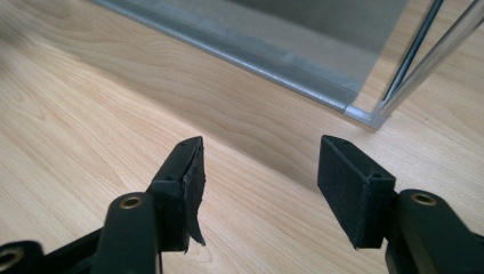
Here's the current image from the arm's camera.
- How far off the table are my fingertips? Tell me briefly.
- The drop is 128 mm.
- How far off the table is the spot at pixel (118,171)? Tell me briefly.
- Its height is 0 mm.
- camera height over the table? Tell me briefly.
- It's 236 mm up.
